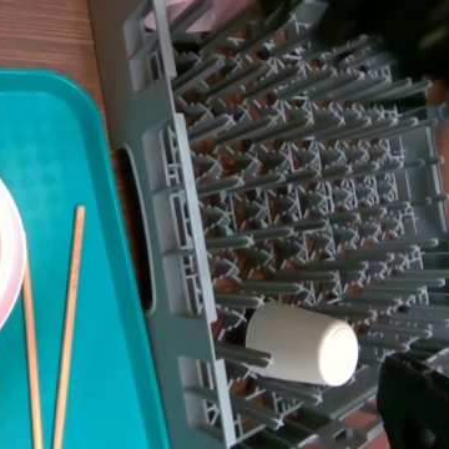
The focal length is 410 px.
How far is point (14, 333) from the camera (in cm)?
32.0
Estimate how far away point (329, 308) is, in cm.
49.6
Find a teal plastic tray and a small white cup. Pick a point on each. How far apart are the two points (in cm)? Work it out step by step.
Teal plastic tray: pixel (18, 114), depth ~ 33.9 cm
Small white cup: pixel (308, 341), depth ~ 35.4 cm
Offset in the image plane ~ 31.6 cm
Depth offset = 35.4 - 33.9 = 1.5 cm
Total distance = sqrt(offset in the image plane**2 + depth offset**2) = sqrt(31.6**2 + 1.5**2) = 31.6 cm
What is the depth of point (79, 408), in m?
0.34
